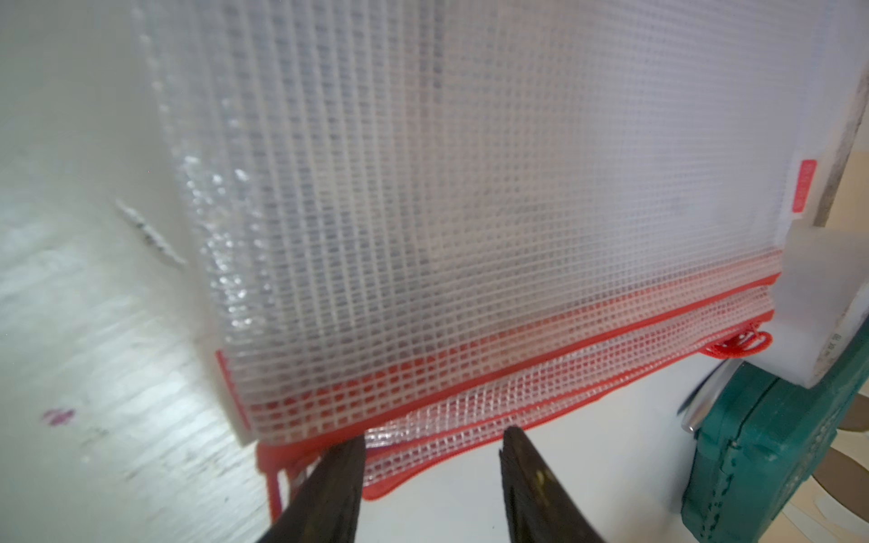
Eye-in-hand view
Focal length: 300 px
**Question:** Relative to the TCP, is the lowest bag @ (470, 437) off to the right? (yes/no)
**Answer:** Yes

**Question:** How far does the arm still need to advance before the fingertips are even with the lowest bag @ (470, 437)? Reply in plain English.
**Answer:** 14 mm in the pointing direction.

